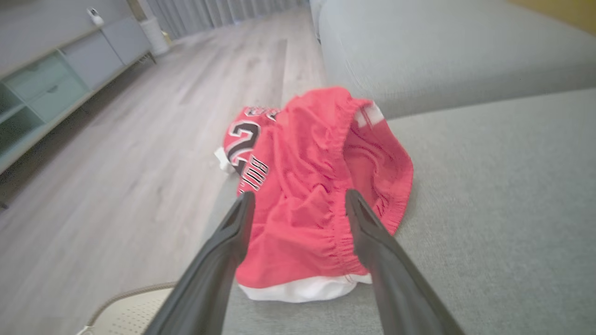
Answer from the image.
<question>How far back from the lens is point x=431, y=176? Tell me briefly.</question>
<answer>Point x=431, y=176 is at a depth of 251 millimeters.</answer>
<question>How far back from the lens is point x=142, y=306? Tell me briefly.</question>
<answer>Point x=142, y=306 is at a depth of 495 millimeters.</answer>
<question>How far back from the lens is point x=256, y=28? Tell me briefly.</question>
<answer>Point x=256, y=28 is at a depth of 2597 millimeters.</answer>
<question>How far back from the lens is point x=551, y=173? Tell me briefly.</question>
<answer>Point x=551, y=173 is at a depth of 216 millimeters.</answer>
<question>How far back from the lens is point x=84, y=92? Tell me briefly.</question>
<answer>Point x=84, y=92 is at a depth of 1642 millimeters.</answer>
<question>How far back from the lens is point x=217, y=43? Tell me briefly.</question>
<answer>Point x=217, y=43 is at a depth of 2524 millimeters.</answer>
